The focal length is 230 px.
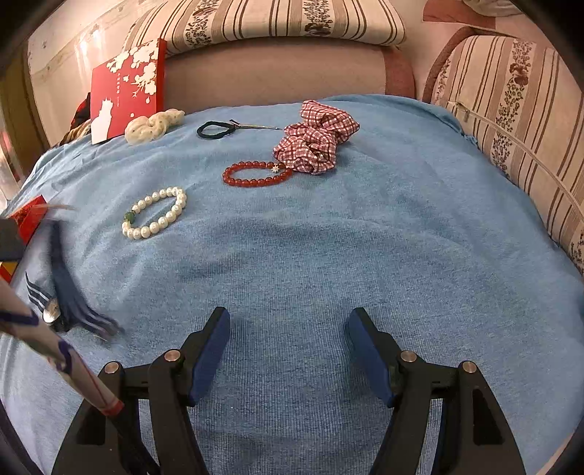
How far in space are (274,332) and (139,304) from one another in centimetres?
9.4

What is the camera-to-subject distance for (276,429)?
0.082 meters

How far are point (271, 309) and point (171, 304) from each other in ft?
0.215

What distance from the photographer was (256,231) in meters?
0.165

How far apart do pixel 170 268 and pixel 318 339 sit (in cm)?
11.2

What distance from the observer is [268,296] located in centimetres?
13.1

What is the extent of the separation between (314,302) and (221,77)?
22.03 inches

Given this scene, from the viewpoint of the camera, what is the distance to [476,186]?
0.647 ft

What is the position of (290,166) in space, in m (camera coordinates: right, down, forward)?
(0.002, -0.086, 0.214)

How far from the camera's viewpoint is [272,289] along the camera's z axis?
0.134m

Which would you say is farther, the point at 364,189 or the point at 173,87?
the point at 173,87

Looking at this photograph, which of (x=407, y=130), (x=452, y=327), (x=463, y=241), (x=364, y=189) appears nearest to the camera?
(x=452, y=327)

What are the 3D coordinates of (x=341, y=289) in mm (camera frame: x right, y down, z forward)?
(32, 22, 131)

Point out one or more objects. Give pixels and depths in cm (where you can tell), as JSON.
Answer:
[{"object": "small silver bell", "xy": [51, 314]}, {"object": "thin metal pin", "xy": [254, 126], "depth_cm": 30.2}, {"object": "red box", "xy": [128, 88]}, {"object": "checked scrunchie", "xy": [316, 146], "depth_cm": 19.2}]

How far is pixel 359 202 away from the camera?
18.0cm

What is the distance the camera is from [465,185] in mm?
200

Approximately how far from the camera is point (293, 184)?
0.207m

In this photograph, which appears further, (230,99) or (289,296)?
(230,99)
